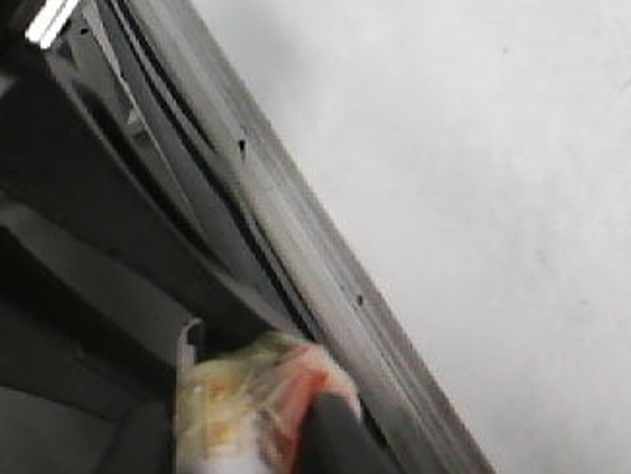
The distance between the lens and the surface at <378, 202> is 253 millimetres.
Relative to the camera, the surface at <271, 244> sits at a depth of 274 millimetres.
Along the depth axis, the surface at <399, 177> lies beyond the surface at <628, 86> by 39 millimetres.
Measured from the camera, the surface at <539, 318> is 224 millimetres away.
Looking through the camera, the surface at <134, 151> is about 183 millimetres away.
